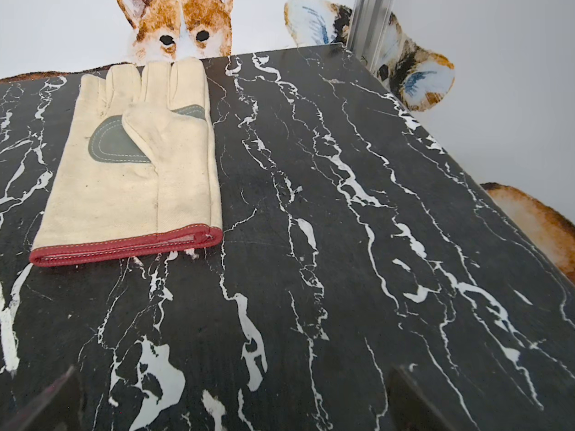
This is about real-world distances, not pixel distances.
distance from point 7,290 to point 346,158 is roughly 27.3 cm
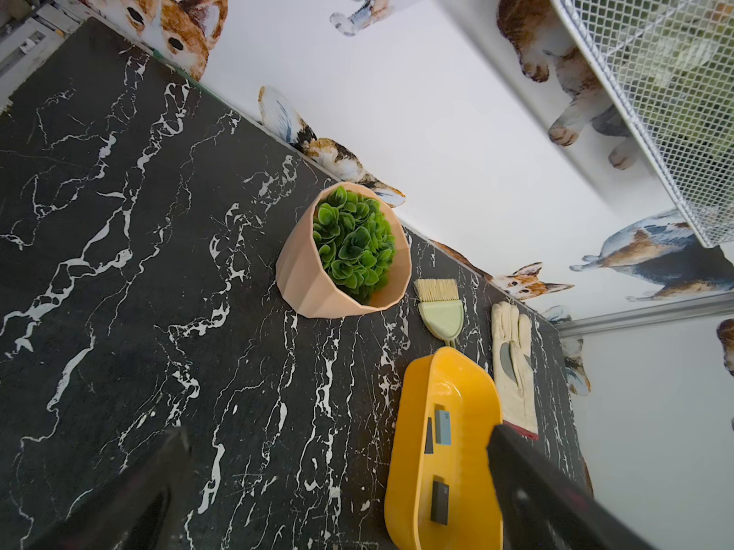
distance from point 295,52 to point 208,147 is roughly 15.7 cm
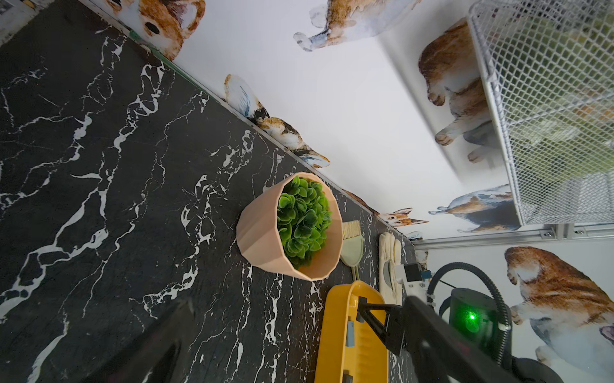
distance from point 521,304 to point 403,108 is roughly 76.0 cm
